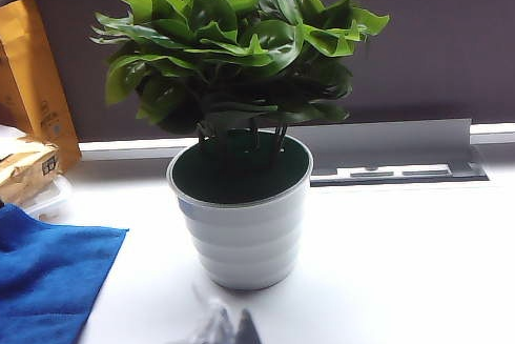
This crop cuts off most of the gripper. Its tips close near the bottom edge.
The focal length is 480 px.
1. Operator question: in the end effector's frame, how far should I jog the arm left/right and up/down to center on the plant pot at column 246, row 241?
0.026 m left, then 0.247 m down
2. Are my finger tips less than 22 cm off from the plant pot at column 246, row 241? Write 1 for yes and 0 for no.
0
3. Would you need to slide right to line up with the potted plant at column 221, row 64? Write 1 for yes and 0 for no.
0
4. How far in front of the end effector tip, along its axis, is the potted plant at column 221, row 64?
Approximately 0.296 m
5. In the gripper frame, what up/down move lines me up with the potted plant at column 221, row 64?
0.055 m down
